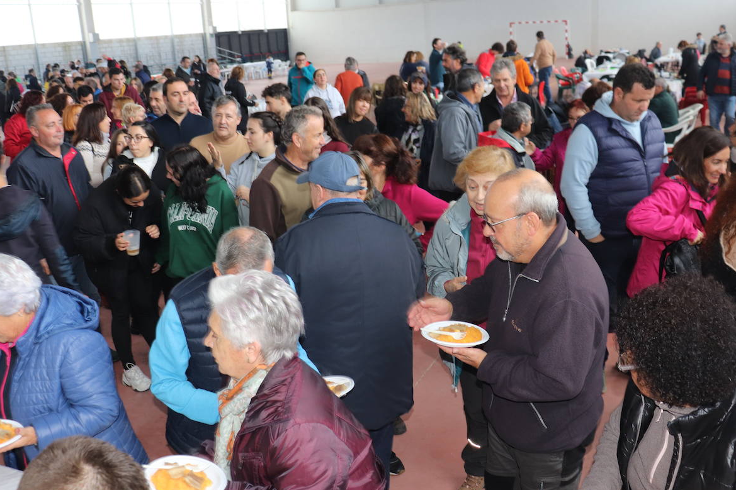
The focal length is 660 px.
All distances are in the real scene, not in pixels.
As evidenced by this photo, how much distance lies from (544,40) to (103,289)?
7.98 metres

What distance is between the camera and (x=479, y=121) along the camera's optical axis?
5.13m

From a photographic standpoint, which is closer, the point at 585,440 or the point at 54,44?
the point at 585,440

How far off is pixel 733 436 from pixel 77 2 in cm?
2704

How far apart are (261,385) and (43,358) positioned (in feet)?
2.98

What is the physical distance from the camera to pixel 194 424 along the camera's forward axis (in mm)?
2577

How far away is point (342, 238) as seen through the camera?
253 centimetres

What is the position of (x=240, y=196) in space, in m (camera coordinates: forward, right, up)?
(4.25, -0.82, 0.31)

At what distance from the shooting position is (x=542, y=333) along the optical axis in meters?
1.98

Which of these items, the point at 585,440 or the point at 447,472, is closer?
the point at 585,440

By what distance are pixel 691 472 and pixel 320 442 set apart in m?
0.85

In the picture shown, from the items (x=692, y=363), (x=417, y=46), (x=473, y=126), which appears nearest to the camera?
(x=692, y=363)

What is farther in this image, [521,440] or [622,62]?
[622,62]

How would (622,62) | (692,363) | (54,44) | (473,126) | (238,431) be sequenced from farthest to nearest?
(54,44)
(622,62)
(473,126)
(238,431)
(692,363)

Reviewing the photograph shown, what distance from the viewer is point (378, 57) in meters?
31.1

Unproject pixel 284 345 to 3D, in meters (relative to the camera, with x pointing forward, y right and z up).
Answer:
(1.74, -0.22, -0.26)

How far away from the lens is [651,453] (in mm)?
1641

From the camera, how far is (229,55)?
99.4ft

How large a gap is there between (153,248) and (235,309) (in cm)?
268

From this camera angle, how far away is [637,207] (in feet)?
11.0

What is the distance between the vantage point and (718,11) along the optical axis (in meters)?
23.1

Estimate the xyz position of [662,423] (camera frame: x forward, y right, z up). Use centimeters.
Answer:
(162, 73, -44)

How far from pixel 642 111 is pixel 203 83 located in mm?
6867
